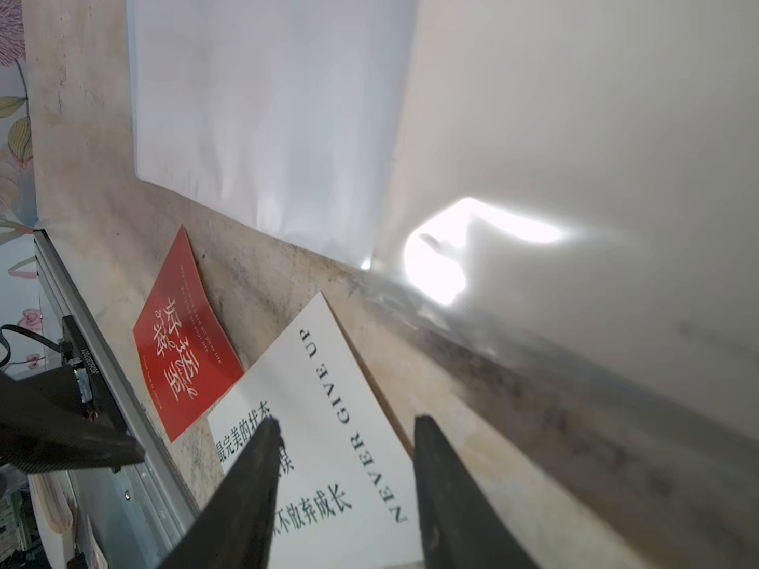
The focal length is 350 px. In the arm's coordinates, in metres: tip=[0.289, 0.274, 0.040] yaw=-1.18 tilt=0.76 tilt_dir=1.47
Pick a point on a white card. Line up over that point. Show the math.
White card: at (345, 513)
Going straight down, the gripper lands at: (406, 395)
Gap right in the image: about -0.029 m
Gap up in the image: about -0.062 m
Image right, in the arm's axes = (cos(yaw), sin(yaw)) = (cos(-1.18), sin(-1.18)) = (0.381, -0.925)
Image up, in the arm's axes = (-sin(yaw), cos(yaw)) = (0.925, 0.381)
Move = gap right * image right + gap up * image up = -0.029 * (0.381, -0.925) + (-0.062) * (0.925, 0.381) = (-0.068, 0.003) m
Goal = tip + move = (0.289, 0.274) + (-0.068, 0.003) = (0.221, 0.277) m
Length of the move = sqrt((-0.068)^2 + 0.003^2) = 0.068 m
Already lined up (within 0.02 m)? 0.068 >= 0.02, so no
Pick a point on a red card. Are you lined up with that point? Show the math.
Red card: at (189, 362)
Going straight down, the gripper lands at: (406, 395)
Gap right in the image: about -0.161 m
Gap up in the image: about -0.039 m (measured in the arm's xy plane; from this camera angle, the point appears above the landing spot)
Image right, in the arm's axes = (cos(yaw), sin(yaw)) = (cos(-1.18), sin(-1.18)) = (0.381, -0.925)
Image up, in the arm's axes = (-sin(yaw), cos(yaw)) = (0.925, 0.381)
Move = gap right * image right + gap up * image up = -0.161 * (0.381, -0.925) + (-0.039) * (0.925, 0.381) = (-0.097, 0.134) m
Goal = tip + move = (0.289, 0.274) + (-0.097, 0.134) = (0.192, 0.408) m
Length of the move = sqrt((-0.097)^2 + 0.134^2) = 0.165 m
Lined up (within 0.02 m)? 0.165 >= 0.02, so no
